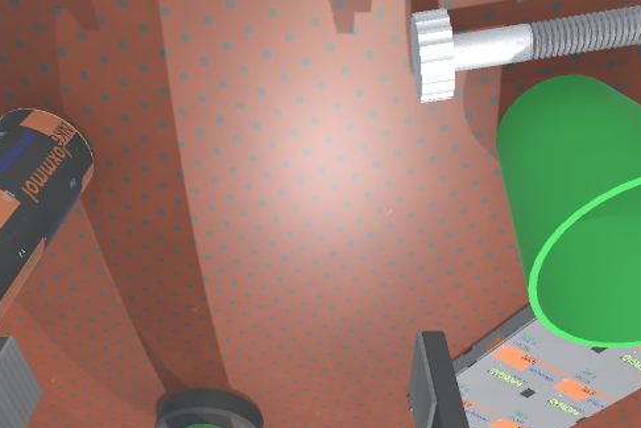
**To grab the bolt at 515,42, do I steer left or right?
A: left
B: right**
B

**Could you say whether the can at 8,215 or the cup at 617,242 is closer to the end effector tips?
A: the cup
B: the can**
B

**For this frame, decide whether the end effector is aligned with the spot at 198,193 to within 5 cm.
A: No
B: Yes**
A

